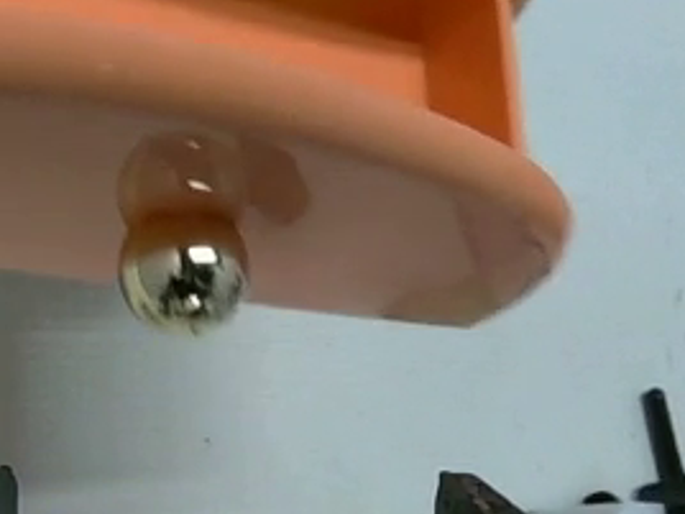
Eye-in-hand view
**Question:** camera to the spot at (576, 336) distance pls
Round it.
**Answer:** approx. 0.57 m

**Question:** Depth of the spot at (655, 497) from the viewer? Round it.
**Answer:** approx. 0.43 m

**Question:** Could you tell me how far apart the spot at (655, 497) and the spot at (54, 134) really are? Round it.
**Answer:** approx. 0.36 m

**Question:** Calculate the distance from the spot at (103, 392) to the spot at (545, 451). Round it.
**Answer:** approx. 0.25 m

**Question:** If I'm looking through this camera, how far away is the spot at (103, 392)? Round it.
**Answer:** approx. 0.38 m

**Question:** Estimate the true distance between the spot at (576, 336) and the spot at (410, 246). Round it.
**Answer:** approx. 0.40 m

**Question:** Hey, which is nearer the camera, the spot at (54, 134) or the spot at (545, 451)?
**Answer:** the spot at (54, 134)

